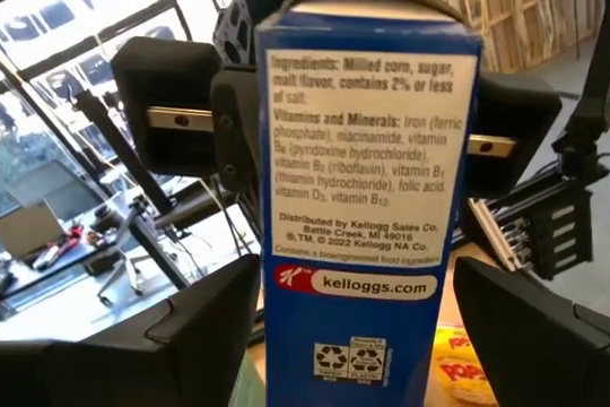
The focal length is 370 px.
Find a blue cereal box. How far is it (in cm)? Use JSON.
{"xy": [369, 62], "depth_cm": 6.7}
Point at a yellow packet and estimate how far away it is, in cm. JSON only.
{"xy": [460, 372], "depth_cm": 44.3}
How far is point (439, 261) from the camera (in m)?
0.078
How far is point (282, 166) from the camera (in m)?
0.075
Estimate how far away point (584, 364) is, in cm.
5.9
